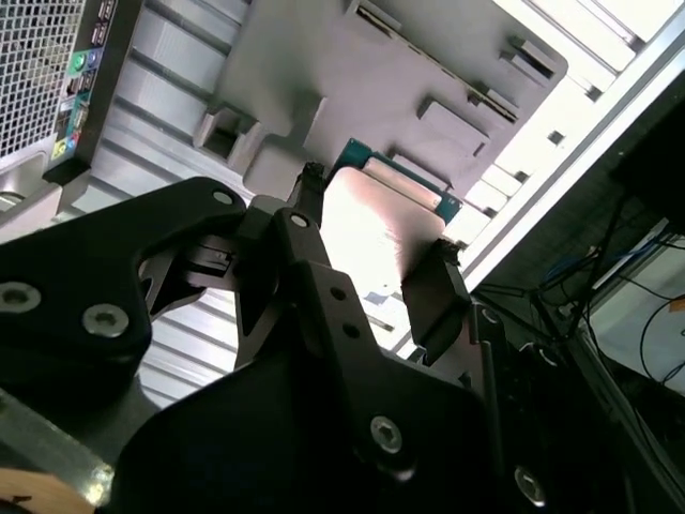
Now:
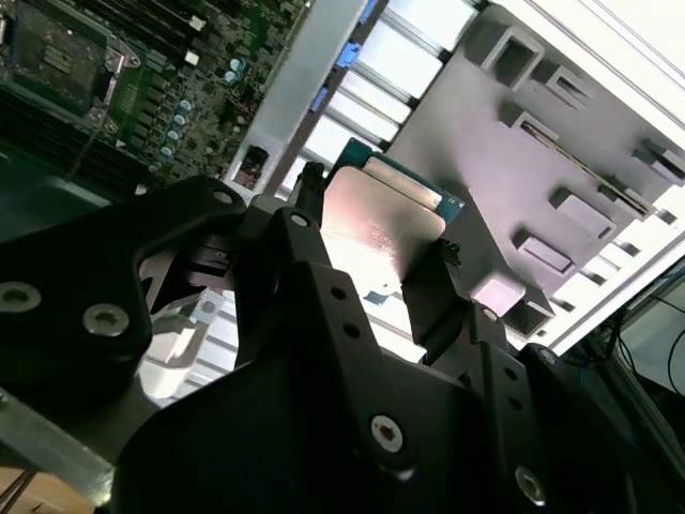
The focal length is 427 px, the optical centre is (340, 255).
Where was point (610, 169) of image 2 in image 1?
[477, 74]
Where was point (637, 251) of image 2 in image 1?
[526, 177]
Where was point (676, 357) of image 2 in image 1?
[649, 340]
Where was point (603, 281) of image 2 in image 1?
[494, 213]
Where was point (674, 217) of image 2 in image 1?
[562, 136]
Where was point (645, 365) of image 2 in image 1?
[616, 349]
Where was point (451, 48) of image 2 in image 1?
out of view
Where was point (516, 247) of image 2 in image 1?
hidden
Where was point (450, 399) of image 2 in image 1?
on the gripper
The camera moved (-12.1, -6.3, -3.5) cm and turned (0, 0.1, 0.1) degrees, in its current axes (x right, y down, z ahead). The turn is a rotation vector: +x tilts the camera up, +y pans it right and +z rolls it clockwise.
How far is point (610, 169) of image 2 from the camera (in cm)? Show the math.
Same point in image 1: (477, 74)
Lens distortion: small
With the camera's turn undone = (477, 74) rotated by (0, -0.1, -0.1) degrees = (476, 74)
Disparity in x = 476 - 610 = -134 px
Pixels from centre = 476 - 340 = 136 px
Depth = (focal length * move right - pixels from centre * move ahead) / disparity = (427 * (-12.1) - 136 * (-3.5)) / (-134) = (-5166.7 - (-476)) / (-134) = -4690.7 / (-134) = 35.0 cm
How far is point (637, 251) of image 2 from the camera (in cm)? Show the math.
Same point in image 1: (526, 177)
Lens distortion: small
With the camera's turn undone = (526, 177) rotated by (0, -0.1, -0.1) degrees = (525, 177)
Disparity in x = 525 - 637 = -112 px
Pixels from centre = 525 - 340 = 185 px
Depth = (focal length * move right - pixels from centre * move ahead) / disparity = (427 * (-12.1) - 185 * (-3.5)) / (-112) = (-5166.7 - (-647.5)) / (-112) = -4519.2 / (-112) = 40.4 cm
